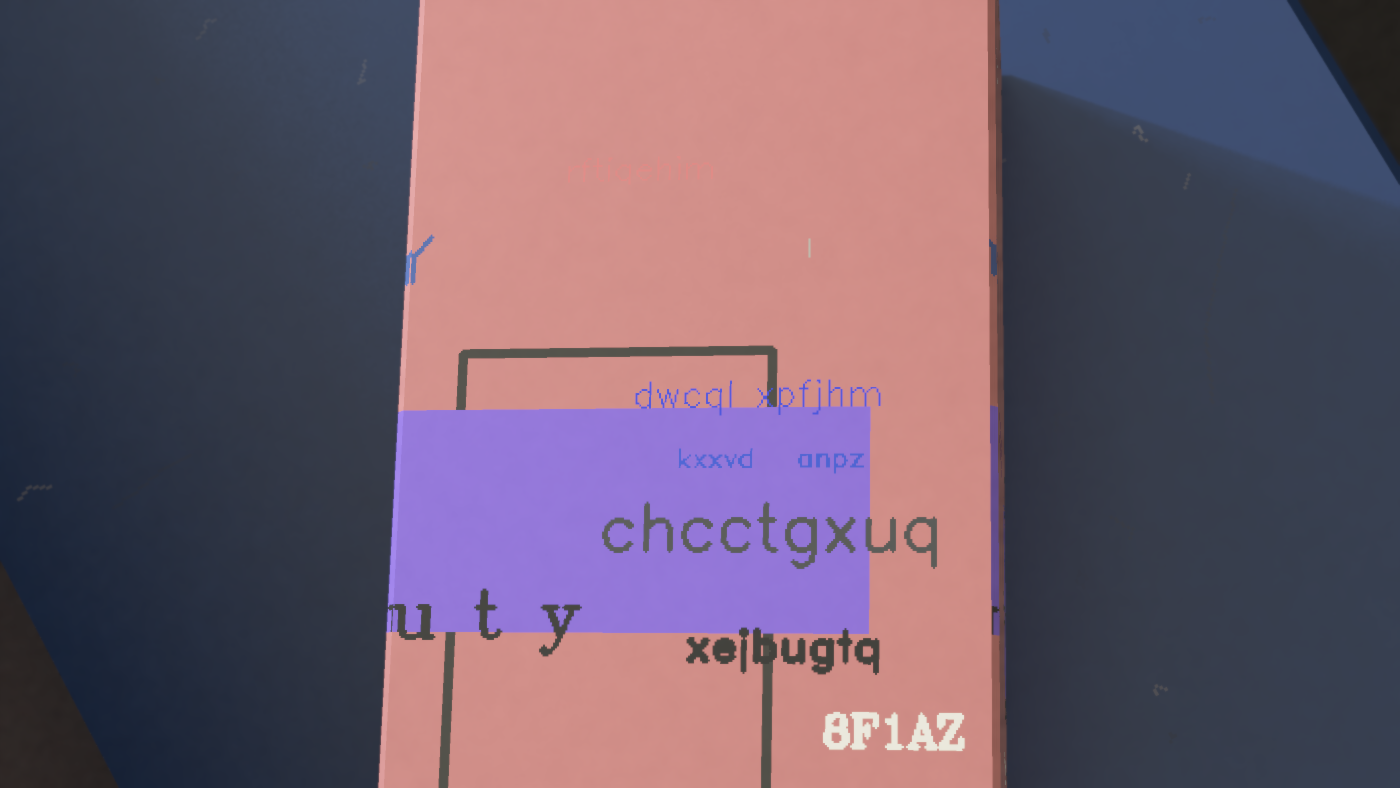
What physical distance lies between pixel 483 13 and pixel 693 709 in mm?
82

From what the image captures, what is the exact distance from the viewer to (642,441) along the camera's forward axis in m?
0.25

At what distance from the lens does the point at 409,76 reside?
1.132ft

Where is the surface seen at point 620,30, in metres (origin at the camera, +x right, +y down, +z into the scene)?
(-0.009, -0.041, 0.258)

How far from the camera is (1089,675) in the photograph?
0.31 metres

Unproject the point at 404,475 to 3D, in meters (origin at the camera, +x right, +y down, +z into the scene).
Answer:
(-0.032, 0.009, 0.250)

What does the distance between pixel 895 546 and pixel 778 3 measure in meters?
0.06

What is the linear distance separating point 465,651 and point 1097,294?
120mm

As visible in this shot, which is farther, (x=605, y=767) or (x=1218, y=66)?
(x=1218, y=66)

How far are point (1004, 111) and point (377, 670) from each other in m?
0.12

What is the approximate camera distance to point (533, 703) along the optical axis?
24.2 centimetres

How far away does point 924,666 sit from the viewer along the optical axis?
0.779 feet

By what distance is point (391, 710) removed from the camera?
244mm

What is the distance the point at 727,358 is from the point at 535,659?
0.04 m

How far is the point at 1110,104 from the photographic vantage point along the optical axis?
0.33 m

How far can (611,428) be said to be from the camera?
248mm

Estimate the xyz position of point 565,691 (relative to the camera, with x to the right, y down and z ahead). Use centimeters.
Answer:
(-1.4, 3.1, 24.2)

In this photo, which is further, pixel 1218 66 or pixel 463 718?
pixel 1218 66

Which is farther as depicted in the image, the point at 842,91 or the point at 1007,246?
the point at 1007,246

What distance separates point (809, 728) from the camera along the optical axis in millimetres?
238

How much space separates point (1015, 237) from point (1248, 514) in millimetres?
50
